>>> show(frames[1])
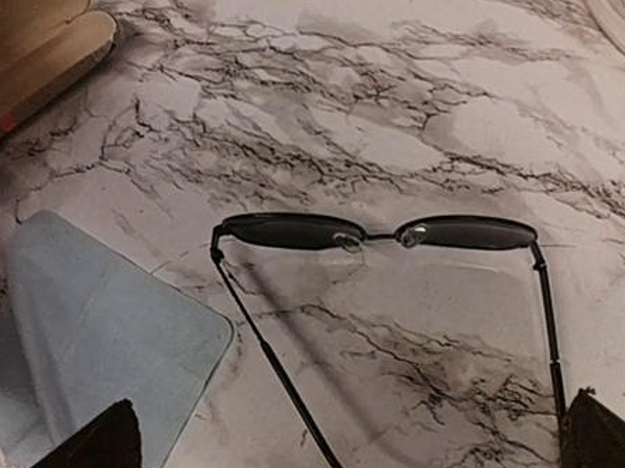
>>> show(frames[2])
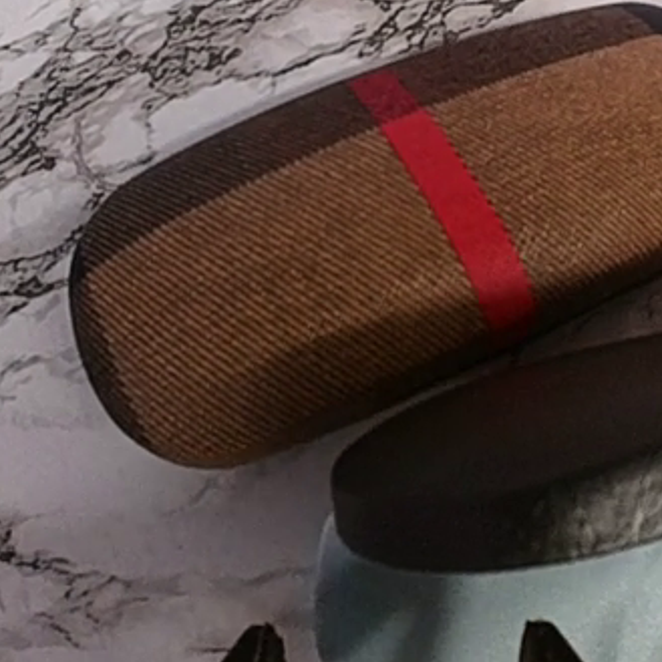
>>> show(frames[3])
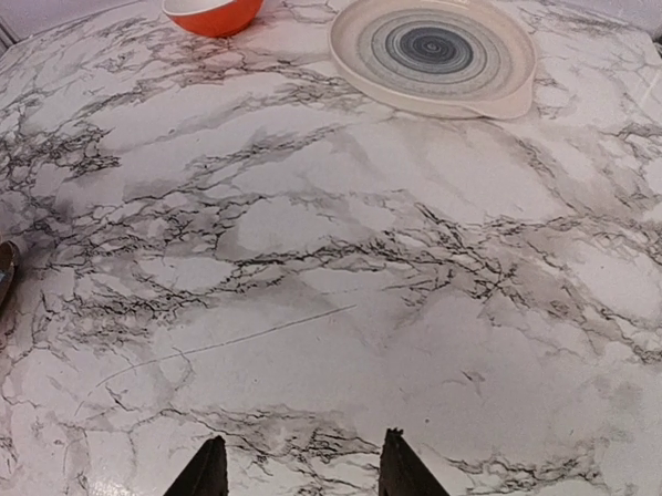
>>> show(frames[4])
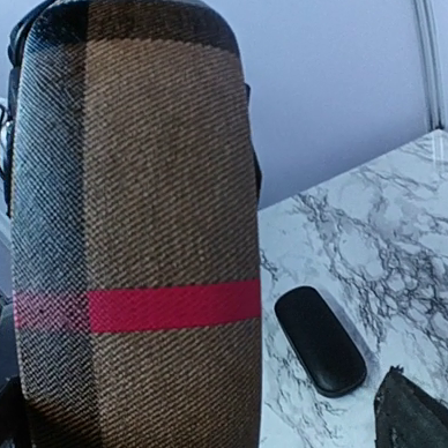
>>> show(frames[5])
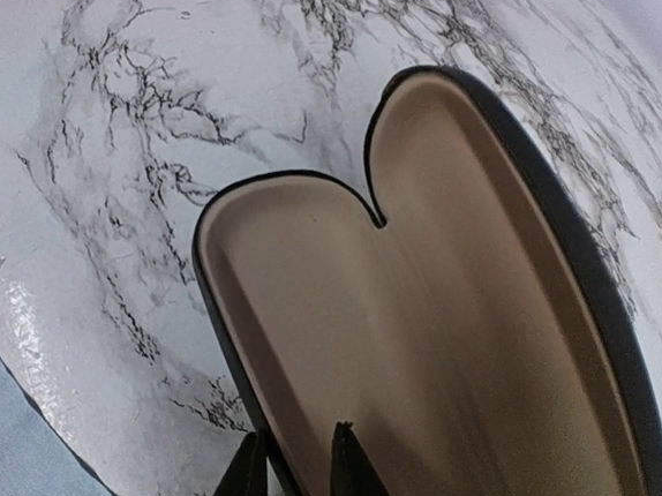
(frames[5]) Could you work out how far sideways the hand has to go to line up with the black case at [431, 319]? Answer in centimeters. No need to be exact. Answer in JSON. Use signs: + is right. {"right_cm": 4}
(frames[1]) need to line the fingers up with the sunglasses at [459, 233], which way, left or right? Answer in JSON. {"value": "right"}
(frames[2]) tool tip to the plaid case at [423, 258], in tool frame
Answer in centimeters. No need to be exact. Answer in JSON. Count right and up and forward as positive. {"right_cm": 0, "up_cm": 5, "forward_cm": 4}
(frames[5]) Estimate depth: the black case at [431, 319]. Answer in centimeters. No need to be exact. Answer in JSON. {"value_cm": 11}
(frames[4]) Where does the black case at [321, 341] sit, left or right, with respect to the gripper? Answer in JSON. {"value": "right"}
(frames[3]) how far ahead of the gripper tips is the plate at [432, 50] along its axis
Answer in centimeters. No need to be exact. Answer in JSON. {"value_cm": 28}
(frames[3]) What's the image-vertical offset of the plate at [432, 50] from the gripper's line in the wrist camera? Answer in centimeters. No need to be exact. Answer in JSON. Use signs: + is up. {"up_cm": 13}
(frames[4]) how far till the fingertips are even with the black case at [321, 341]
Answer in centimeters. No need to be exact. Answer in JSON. {"value_cm": 24}
